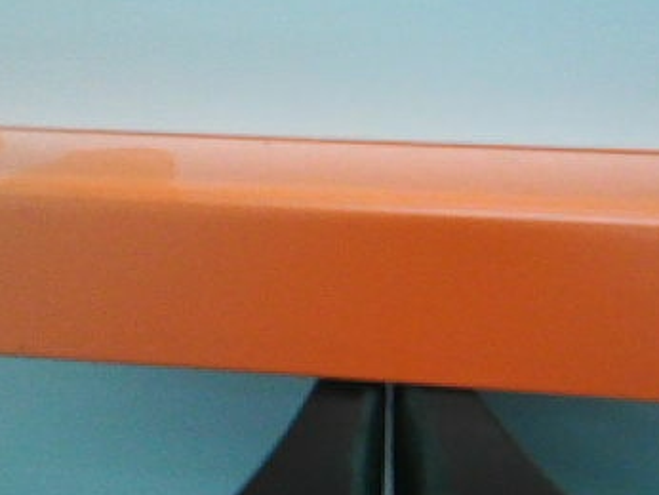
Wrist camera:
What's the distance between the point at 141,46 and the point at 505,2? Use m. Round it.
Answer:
0.04 m
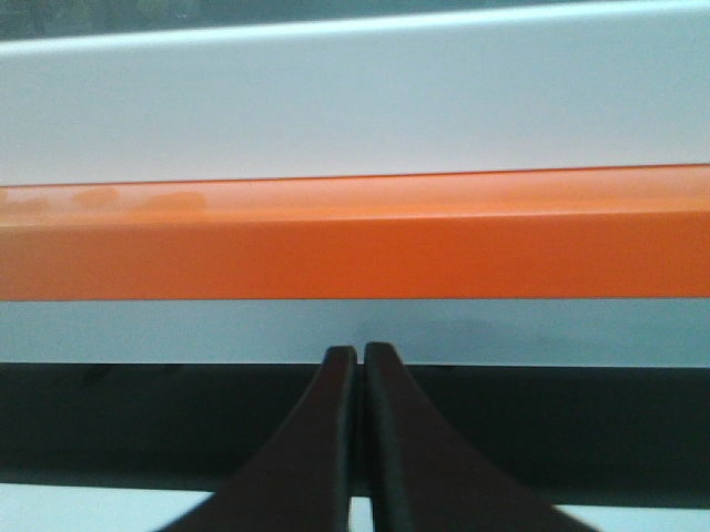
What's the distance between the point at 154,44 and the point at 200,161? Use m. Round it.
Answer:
0.03 m
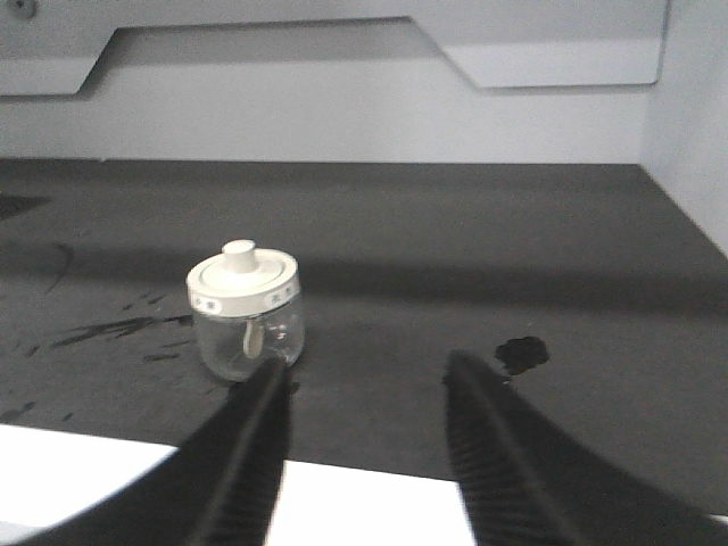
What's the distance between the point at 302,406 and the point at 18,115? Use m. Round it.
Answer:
1.06 m
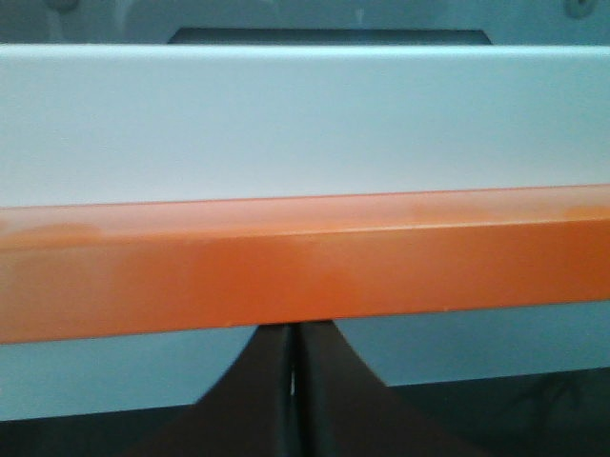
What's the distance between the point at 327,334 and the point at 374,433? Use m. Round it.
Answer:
0.03 m
